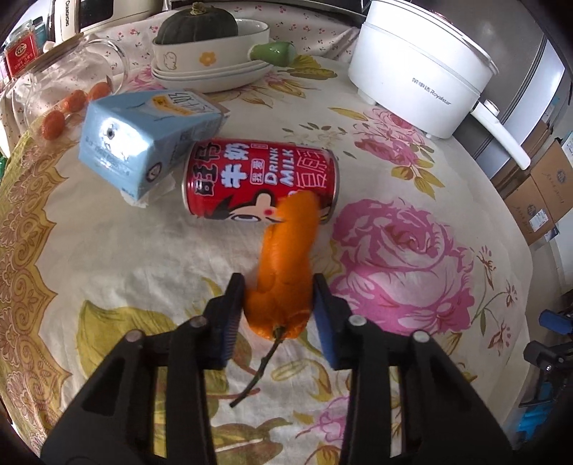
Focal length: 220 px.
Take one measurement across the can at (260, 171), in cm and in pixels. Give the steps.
Actual size ≈ 4.5 cm
Opposite edges: (257, 221), (263, 141)
Apparent size = √((263 − 257)² + (221 − 141)²) = 80 px
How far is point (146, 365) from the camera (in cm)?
5.8
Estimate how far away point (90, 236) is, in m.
0.12
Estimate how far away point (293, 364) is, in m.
0.11
